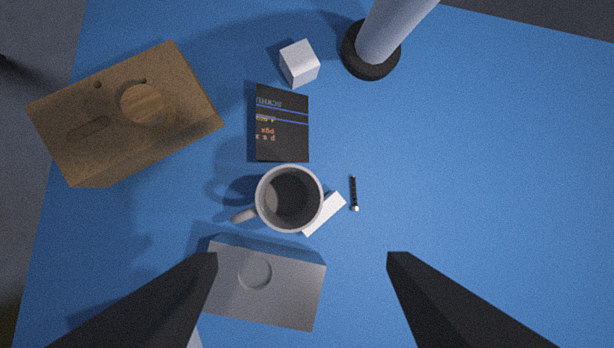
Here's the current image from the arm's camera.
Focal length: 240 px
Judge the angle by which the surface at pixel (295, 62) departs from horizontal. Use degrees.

0

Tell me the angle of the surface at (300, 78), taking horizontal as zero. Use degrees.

90

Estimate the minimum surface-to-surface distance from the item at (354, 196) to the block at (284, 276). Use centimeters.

7.6

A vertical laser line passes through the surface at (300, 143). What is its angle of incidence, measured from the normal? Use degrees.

27

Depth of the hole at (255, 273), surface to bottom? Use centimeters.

0.8

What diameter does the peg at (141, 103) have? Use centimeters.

4.0

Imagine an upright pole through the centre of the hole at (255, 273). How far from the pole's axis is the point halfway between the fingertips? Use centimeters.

7.5

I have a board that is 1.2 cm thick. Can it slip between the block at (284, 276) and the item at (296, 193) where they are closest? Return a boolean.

True

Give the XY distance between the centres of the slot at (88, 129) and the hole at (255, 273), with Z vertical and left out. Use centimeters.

24.6

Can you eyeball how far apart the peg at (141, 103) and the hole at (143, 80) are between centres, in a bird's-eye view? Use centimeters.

4.2

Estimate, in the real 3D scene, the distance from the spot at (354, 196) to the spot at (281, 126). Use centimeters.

14.3

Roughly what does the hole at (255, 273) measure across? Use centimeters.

3.9

